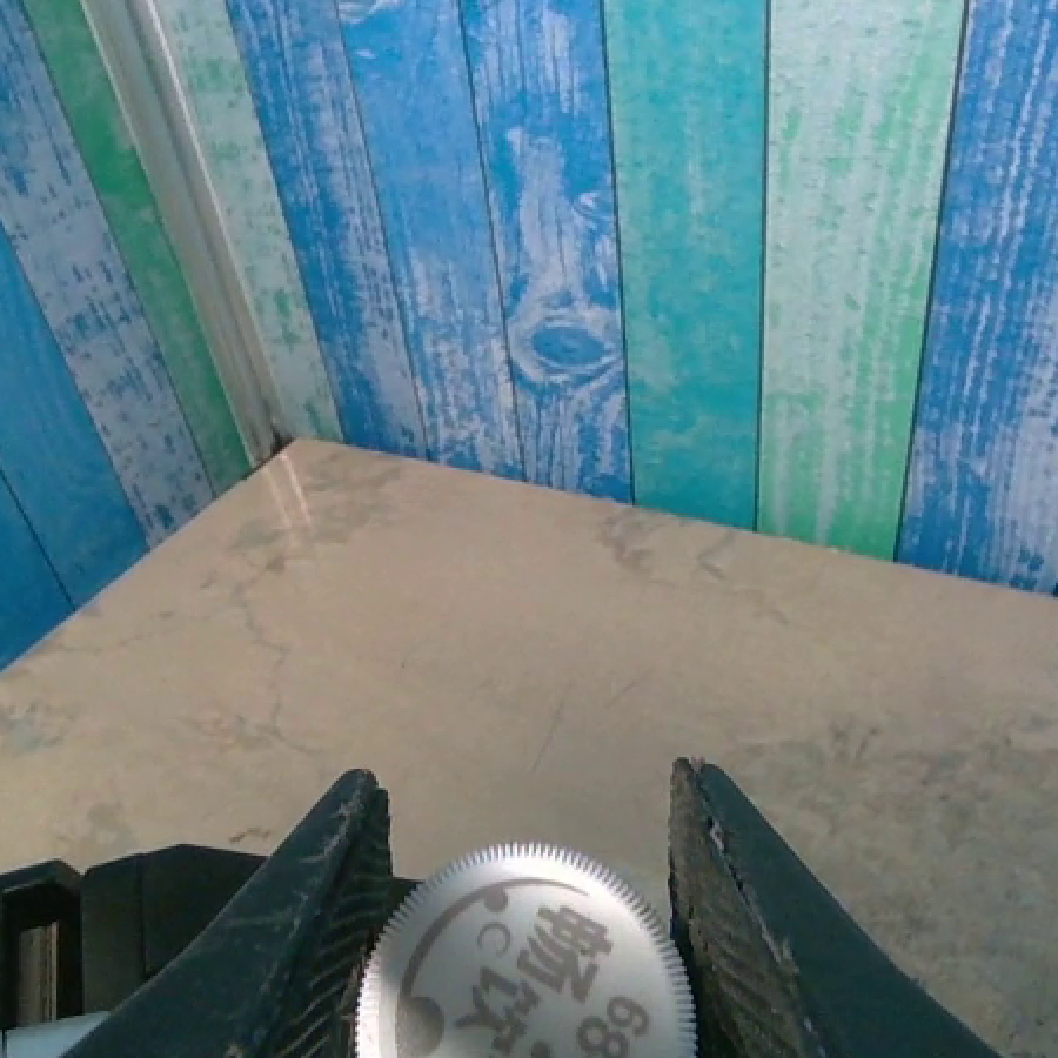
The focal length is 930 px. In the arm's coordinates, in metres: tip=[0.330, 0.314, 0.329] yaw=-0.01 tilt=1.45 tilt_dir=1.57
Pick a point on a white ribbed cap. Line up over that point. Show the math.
White ribbed cap: at (520, 974)
Going straight down, the gripper lands: below the image
Error right in the image ≈ -0.001 m
Error up in the image ≈ -0.019 m (as if seen from straight overhead; perspective puts the point's pixel above the landing spot)
Image right, in the arm's axes = (cos(yaw), sin(yaw)) = (cos(-0.01), sin(-0.01)) = (1.000, -0.010)
Image up, in the arm's axes = (-sin(yaw), cos(yaw)) = (0.010, 1.000)
Move = error right × image right + error up × image up = -0.001 × (1.000, -0.010) + (-0.019) × (0.010, 1.000) = (-0.001, -0.019) m
New position = tip + move = (0.330, 0.314) + (-0.001, -0.019) = (0.329, 0.295) m
Distance to move = √((-0.001)² + (-0.019)²) = 0.019 m
Lined up already (within 0.02 m)? 0.019 < 0.02, so yes
